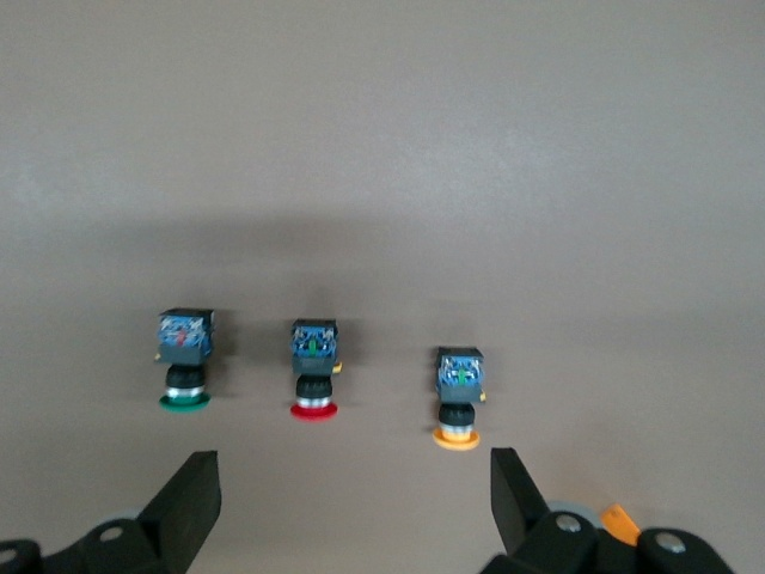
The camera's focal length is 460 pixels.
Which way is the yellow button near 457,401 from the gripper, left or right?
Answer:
Right!
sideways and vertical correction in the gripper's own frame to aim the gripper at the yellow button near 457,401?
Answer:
Right: 7.0 cm and down: 5.4 cm
